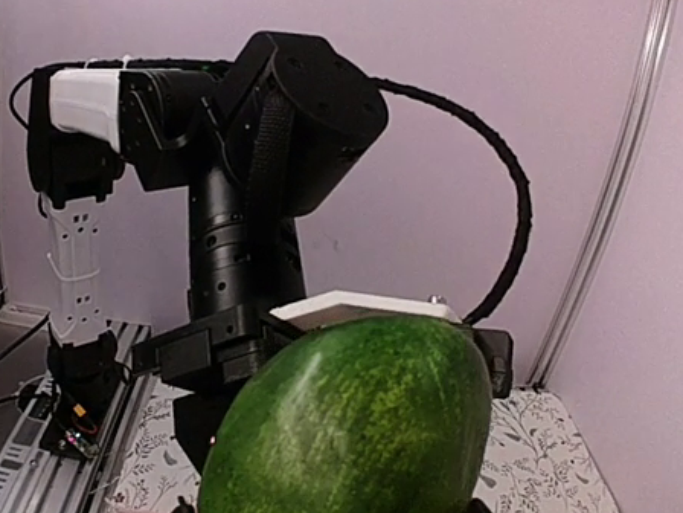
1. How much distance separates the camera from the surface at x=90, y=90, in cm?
33.6 centimeters.
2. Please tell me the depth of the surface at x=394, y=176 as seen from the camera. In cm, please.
76.9 centimeters.
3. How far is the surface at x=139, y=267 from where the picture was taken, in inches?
32.3 inches.
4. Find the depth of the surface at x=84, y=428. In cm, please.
59.9 centimeters.
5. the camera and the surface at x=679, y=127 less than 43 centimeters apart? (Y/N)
N.
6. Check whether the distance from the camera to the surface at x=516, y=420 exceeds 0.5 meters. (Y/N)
Y.
